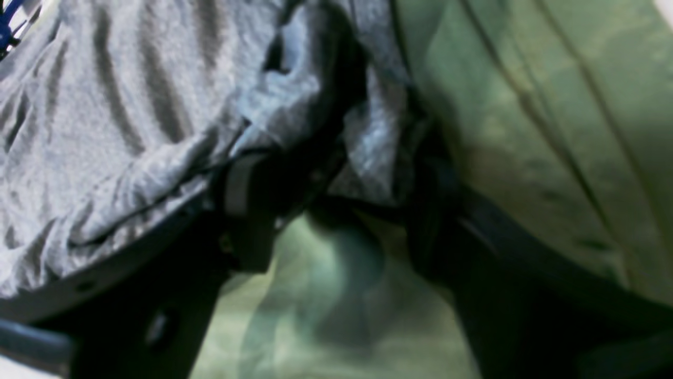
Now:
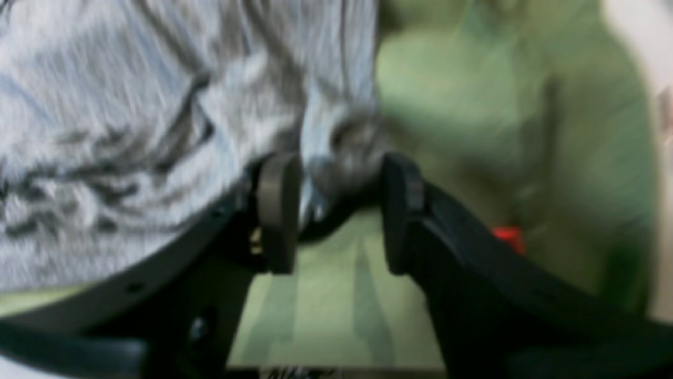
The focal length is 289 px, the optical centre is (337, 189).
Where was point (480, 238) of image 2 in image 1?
on the gripper
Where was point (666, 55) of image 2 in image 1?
out of view
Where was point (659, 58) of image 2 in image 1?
out of view
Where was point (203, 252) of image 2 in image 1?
on the gripper
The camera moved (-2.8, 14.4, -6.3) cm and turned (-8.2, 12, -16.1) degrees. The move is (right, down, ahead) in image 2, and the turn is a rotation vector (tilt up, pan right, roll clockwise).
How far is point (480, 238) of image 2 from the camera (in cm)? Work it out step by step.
Match in image 1: it moves with the camera, so can't triangulate
Depth by eye ≈ 6.8 cm
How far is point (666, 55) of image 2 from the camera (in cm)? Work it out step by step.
Match in image 1: out of view, so can't triangulate
Depth by eye ≈ 15.3 cm
